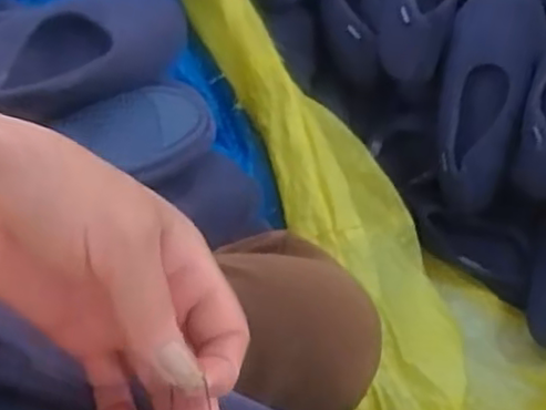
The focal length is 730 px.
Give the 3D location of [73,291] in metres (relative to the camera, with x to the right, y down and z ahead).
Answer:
(-0.078, 0.034, 0.291)

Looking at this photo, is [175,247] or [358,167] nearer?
[175,247]

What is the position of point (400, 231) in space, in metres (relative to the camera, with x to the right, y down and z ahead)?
(0.151, 0.031, 0.861)

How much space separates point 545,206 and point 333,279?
1.813ft

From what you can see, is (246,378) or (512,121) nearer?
(246,378)

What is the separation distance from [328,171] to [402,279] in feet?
0.46

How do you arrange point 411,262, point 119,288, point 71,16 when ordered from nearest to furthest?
point 119,288
point 71,16
point 411,262

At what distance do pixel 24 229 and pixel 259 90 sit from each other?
53.9cm

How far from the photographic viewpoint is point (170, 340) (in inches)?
10.83

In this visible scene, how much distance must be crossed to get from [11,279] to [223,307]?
83 millimetres

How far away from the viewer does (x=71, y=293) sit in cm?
29.2

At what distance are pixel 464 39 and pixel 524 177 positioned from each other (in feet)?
0.60

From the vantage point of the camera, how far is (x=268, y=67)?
2.604 ft

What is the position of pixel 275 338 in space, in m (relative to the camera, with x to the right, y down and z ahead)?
(0.001, 0.069, 0.379)

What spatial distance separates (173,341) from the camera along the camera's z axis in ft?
0.91

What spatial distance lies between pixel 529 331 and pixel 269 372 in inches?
23.81

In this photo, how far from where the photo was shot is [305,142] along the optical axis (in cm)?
77.5

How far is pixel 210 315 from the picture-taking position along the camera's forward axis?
0.30 metres

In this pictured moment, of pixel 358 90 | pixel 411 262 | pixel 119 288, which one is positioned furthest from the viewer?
pixel 358 90

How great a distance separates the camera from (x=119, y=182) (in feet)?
0.93

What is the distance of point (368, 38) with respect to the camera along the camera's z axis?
0.91 meters

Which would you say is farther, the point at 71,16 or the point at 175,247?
the point at 71,16

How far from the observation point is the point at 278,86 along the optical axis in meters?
0.79
